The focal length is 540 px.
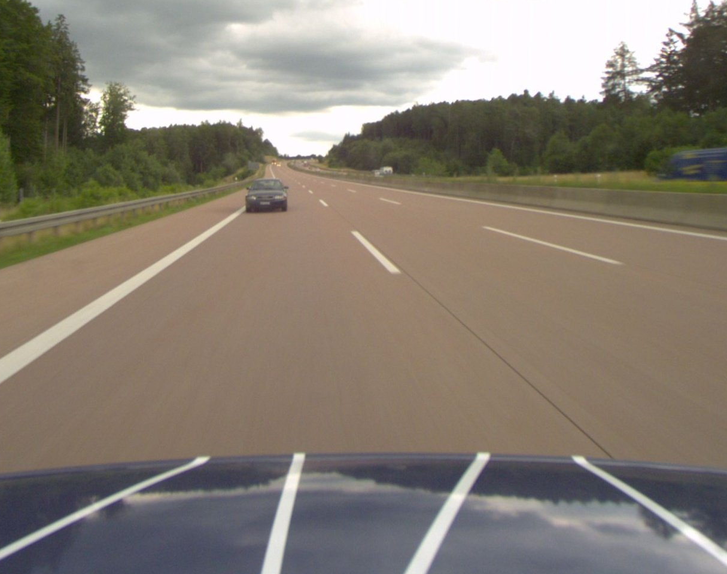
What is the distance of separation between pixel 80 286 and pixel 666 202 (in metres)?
14.4

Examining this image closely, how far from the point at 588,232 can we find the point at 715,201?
2806 mm

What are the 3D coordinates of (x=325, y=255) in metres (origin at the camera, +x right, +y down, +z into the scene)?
(-0.82, -0.68, 11.02)

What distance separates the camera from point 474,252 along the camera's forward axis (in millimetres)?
11187

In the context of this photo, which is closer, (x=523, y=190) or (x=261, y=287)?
(x=261, y=287)

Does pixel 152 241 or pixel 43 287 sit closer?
pixel 43 287

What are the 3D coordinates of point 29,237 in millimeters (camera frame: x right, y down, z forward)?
(-7298, -1034, 11111)

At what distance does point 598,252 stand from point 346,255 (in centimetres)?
482

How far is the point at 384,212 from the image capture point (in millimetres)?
21740

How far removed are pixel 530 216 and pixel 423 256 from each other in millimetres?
9447

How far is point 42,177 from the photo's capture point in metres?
72.4

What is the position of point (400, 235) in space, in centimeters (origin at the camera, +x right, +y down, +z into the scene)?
(87, -136, 1405)

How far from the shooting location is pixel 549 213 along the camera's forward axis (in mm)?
19598

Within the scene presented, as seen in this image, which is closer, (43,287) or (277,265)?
(43,287)

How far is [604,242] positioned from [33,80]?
83294 millimetres

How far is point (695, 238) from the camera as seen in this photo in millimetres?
12784

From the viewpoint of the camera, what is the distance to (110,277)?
29.3 feet

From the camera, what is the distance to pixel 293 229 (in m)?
16.2

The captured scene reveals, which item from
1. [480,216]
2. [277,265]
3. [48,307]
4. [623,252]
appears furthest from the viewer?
[480,216]

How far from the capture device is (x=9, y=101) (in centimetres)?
6768

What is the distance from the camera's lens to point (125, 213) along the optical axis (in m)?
17.6

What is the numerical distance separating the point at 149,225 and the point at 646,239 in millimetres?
14374

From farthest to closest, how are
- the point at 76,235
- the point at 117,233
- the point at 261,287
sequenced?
the point at 117,233 > the point at 76,235 > the point at 261,287
